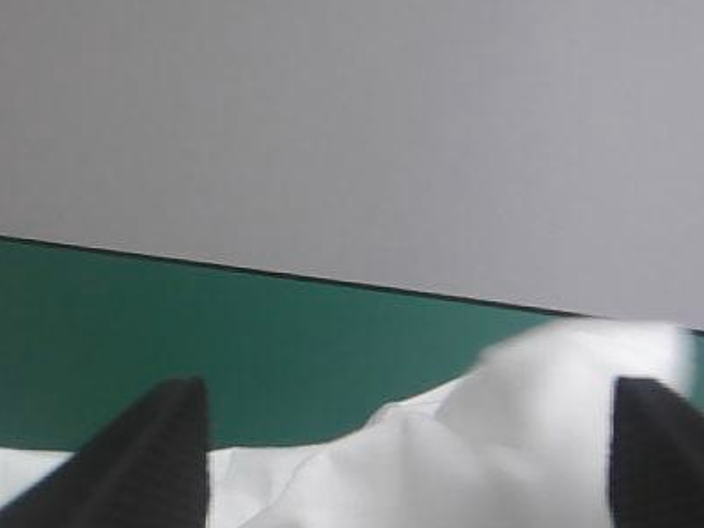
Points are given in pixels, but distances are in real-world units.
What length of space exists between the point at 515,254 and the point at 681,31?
0.502ft

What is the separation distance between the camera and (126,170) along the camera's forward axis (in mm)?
407

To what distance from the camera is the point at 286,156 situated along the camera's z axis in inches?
15.59

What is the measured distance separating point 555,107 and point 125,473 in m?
0.33

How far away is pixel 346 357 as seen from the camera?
33.0cm

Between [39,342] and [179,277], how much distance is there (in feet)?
0.19

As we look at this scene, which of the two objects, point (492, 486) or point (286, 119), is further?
point (286, 119)

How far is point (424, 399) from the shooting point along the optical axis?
316mm

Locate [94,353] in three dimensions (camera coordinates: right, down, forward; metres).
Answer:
(-0.100, 0.035, 0.351)

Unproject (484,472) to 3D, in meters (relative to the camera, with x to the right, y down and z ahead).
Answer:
(0.044, 0.068, 0.291)

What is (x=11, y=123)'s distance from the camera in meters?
0.44

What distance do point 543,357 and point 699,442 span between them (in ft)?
0.71

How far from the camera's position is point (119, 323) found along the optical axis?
35.7cm

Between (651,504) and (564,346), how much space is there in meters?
0.21

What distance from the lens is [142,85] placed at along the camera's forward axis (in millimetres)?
440

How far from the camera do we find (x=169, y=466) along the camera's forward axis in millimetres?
107

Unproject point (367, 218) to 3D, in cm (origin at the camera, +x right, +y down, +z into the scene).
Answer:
(0.7, -1.9, 36.7)

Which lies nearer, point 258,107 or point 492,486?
point 492,486

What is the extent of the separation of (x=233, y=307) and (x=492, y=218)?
0.11 metres

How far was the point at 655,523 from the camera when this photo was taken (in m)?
0.10
